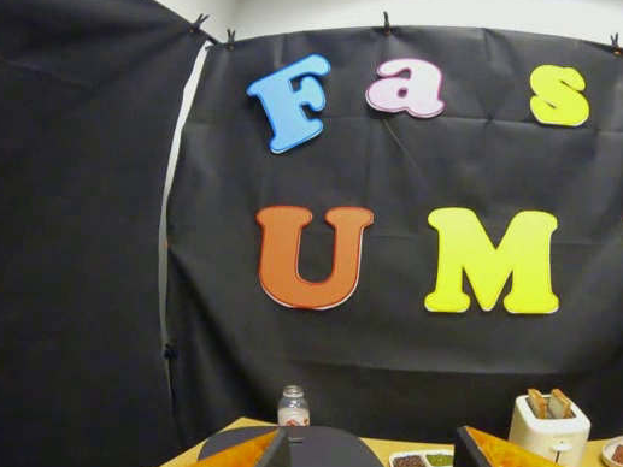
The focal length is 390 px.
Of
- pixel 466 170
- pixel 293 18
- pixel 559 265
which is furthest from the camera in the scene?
pixel 293 18

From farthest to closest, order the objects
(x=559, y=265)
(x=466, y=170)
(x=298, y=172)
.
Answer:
(x=298, y=172)
(x=466, y=170)
(x=559, y=265)

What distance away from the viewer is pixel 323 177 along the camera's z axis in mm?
1002

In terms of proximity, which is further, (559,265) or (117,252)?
(117,252)

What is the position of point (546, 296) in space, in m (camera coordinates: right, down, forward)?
(0.553, 0.164, 0.777)

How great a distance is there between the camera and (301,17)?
1.20 metres

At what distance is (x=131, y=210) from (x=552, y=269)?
1.10 metres

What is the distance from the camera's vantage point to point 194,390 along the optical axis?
0.99 meters

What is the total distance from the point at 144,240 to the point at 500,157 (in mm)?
974

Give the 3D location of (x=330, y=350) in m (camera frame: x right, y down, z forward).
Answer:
(0.041, 0.326, 0.905)

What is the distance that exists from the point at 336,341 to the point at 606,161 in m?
0.89

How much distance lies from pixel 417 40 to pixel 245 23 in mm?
677

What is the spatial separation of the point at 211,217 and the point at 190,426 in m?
0.70

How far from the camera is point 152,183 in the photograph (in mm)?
1029

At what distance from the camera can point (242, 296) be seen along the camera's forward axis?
0.98m

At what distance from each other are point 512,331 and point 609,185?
0.50m

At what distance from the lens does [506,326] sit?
799 millimetres

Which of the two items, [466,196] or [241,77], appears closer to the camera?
[466,196]

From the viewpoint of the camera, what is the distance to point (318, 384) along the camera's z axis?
89.1cm

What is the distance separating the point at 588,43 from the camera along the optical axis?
835mm

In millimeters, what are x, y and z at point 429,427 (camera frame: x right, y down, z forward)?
(273, 543, 799)

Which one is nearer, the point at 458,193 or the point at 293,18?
the point at 458,193

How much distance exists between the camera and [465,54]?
0.95 m
